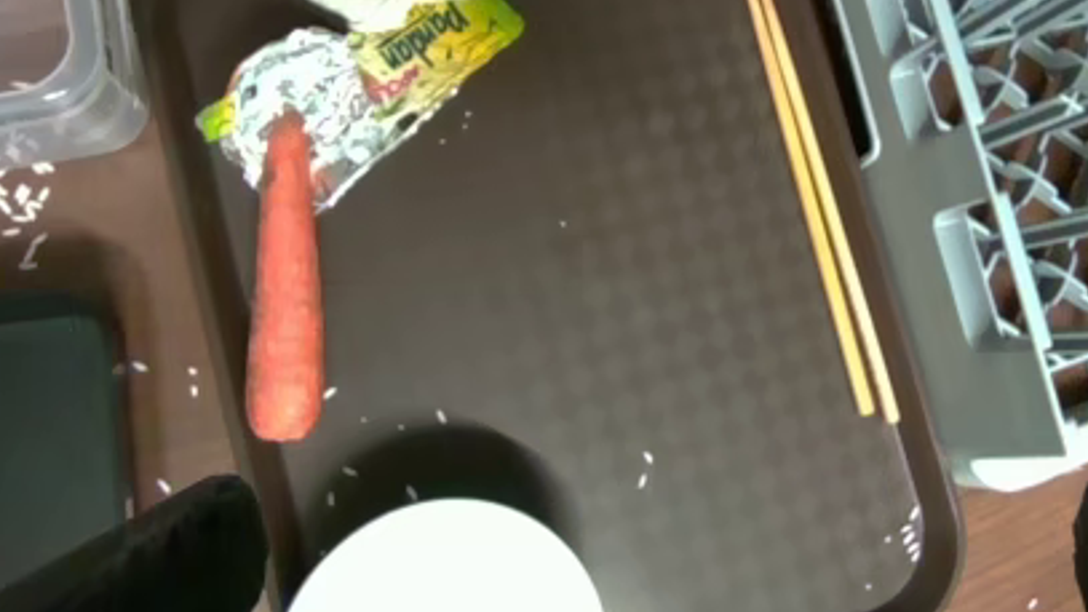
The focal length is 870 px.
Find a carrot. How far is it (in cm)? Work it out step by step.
Pixel: (284, 351)
Endpoints: (284, 116), (284, 439)
Size in the image = 439 - 116 = 323 px
Actual size ≈ 13.1 cm
Depth = focal length · actual size / size in the image = 870 · 13.1 / 323 = 35.3 cm
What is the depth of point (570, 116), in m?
0.41
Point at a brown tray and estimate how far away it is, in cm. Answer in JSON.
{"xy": [576, 306], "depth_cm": 39.5}
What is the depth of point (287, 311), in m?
0.34
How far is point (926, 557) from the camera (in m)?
0.42
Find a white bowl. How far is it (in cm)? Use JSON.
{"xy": [445, 605], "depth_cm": 35.0}
